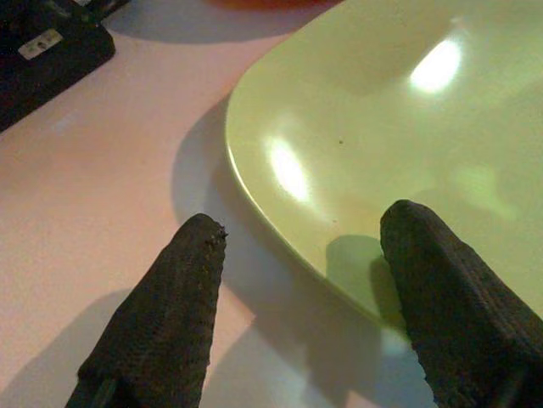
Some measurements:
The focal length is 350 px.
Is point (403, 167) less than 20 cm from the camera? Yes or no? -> yes
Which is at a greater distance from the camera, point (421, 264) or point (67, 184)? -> point (67, 184)
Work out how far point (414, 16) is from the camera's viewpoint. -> 15.7 cm
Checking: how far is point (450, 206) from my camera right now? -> 12.2 cm
